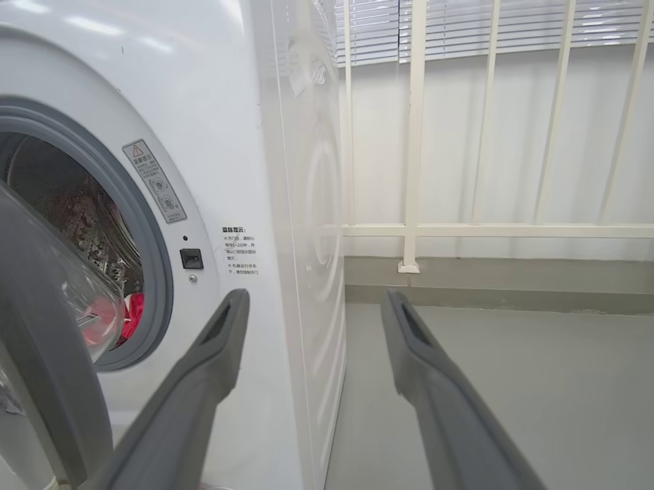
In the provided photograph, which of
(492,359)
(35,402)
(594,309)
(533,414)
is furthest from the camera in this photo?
(594,309)

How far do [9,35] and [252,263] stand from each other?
0.306 m

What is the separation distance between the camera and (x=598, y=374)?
82.8 centimetres

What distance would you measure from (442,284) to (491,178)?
42.1 cm

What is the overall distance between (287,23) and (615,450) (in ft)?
2.950

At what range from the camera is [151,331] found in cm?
38.3

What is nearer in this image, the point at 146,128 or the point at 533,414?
the point at 146,128

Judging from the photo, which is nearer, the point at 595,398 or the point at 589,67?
the point at 595,398

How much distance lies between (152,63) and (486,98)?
1.158 metres

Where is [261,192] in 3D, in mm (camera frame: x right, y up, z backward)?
(-57, 45, -288)

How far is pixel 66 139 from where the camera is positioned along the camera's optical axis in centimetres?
32.0

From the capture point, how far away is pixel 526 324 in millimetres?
1055

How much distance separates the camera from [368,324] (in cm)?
109.0

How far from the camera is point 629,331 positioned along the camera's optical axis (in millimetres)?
990

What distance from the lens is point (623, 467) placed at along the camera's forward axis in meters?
0.586

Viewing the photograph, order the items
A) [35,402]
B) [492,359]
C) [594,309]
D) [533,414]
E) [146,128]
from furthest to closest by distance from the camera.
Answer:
[594,309], [492,359], [533,414], [146,128], [35,402]

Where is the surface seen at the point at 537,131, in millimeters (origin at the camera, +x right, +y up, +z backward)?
(704, 381, -1181)

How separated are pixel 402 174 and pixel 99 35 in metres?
1.122

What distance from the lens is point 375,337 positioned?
1.012 meters

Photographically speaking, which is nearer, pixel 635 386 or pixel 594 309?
pixel 635 386

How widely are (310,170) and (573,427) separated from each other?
75.7cm

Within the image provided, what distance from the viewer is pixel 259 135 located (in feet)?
0.901

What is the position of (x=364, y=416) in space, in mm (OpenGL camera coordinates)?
(83, -386, -725)
